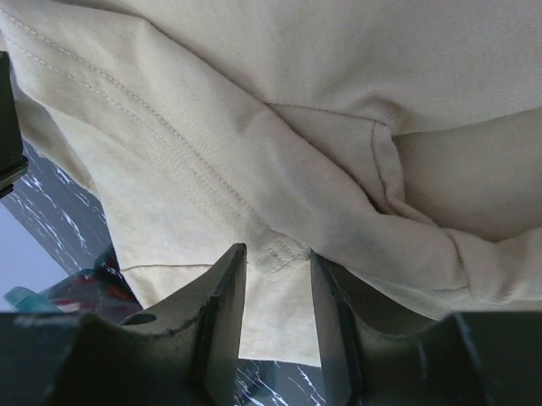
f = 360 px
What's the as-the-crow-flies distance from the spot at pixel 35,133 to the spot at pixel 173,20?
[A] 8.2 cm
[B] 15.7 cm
B
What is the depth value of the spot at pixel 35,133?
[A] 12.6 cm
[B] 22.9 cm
B
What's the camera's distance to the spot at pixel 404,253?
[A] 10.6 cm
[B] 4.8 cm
A
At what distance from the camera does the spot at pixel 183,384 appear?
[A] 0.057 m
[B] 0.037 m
A
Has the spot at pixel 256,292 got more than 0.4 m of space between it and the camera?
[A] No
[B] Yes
A
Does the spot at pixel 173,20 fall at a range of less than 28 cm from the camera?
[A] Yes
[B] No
A
